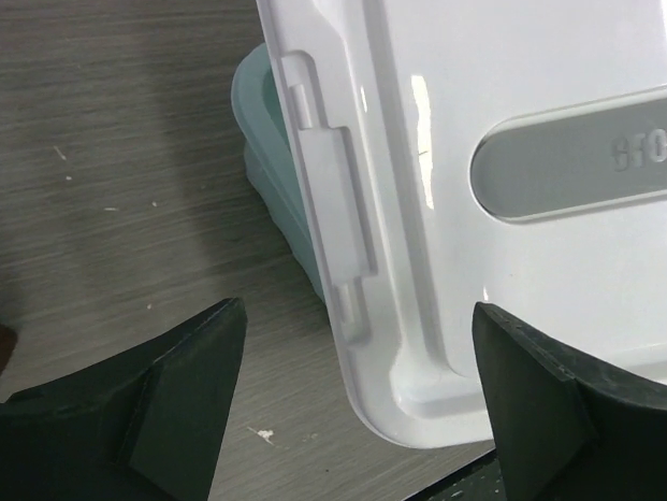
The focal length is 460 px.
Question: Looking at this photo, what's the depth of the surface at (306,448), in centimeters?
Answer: 36.3 cm.

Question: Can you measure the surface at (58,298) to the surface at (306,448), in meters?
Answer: 0.207 m.

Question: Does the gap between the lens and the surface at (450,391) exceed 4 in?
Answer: Yep.

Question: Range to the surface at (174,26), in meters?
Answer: 0.357 m.

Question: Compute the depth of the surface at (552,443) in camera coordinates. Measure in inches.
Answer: 3.3 in.

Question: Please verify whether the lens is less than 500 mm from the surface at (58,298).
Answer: Yep.

